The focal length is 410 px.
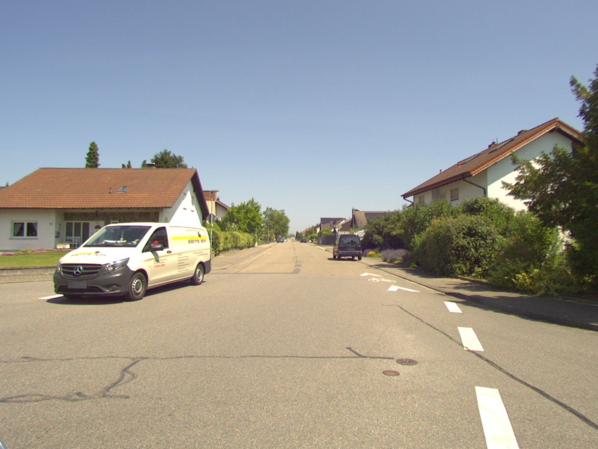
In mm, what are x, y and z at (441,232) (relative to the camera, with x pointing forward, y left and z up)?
(16494, -5755, -319)

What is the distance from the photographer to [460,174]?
82.6ft

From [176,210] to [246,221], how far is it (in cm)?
2671

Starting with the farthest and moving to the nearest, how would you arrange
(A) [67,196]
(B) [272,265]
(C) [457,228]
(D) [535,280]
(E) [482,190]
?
1. (A) [67,196]
2. (E) [482,190]
3. (B) [272,265]
4. (C) [457,228]
5. (D) [535,280]

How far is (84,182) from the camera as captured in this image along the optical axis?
3428cm

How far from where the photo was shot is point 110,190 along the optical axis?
1266 inches

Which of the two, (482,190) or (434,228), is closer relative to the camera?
(434,228)

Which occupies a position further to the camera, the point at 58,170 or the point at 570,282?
the point at 58,170

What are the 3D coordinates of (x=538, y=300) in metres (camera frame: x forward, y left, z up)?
(9.66, -5.61, -1.73)

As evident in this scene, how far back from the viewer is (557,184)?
37.8 feet

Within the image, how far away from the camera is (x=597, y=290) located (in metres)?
10.5

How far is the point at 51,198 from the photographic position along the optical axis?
31.3m

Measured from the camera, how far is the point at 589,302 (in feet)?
29.8

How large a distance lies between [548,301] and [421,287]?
427 centimetres

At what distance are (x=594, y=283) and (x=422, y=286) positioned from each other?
15.3ft

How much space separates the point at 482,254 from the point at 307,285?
7335 millimetres

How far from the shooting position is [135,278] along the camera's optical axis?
9109 mm

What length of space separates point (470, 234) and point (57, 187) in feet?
106

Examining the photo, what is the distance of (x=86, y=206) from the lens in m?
29.9

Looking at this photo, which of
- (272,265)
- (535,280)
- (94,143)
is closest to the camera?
(535,280)

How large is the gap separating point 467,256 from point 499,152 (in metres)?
11.3

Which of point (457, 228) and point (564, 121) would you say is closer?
point (457, 228)

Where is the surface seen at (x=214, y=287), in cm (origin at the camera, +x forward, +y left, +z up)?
(1217, 255, -182)
